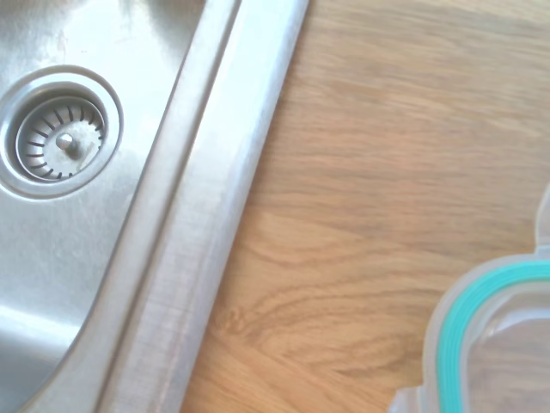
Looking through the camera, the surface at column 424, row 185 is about 198 millimeters away.
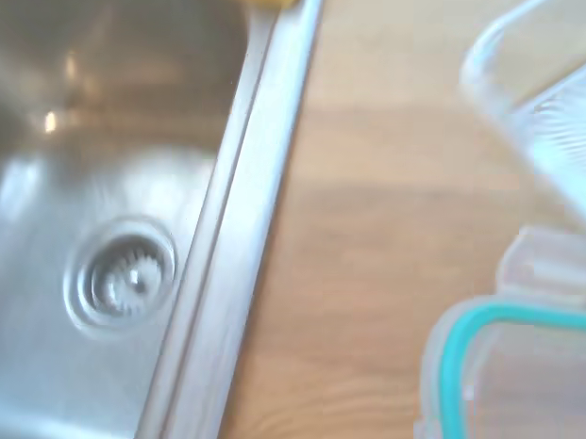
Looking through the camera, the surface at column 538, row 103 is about 291 millimeters away.
